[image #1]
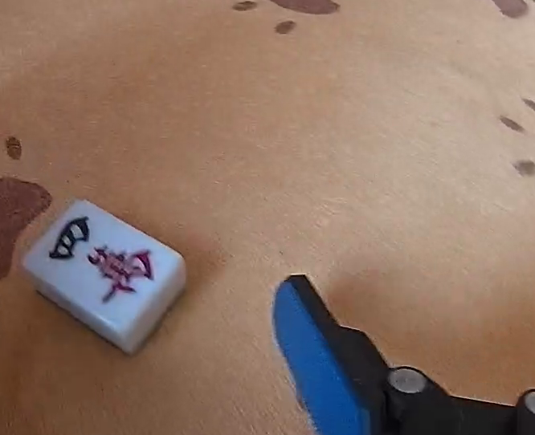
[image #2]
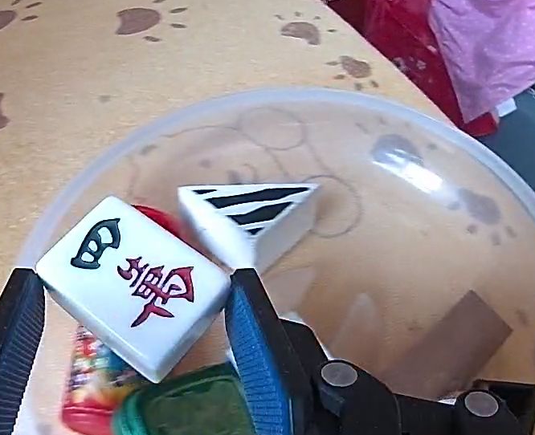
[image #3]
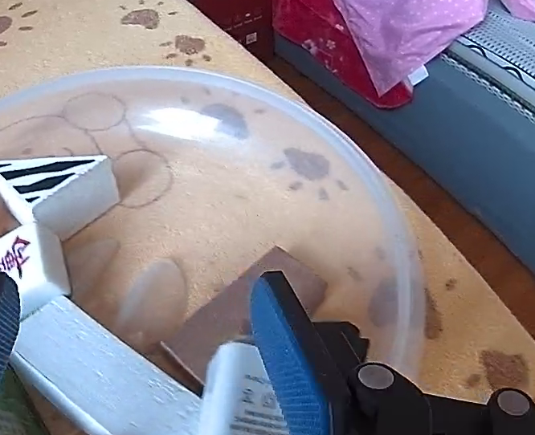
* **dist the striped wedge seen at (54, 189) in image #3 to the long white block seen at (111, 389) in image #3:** 84 mm.
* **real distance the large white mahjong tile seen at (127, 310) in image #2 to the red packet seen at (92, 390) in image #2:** 56 mm.
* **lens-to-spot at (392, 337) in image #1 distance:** 146 mm.
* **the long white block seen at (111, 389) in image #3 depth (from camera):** 144 mm.
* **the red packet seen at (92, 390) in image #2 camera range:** 143 mm.
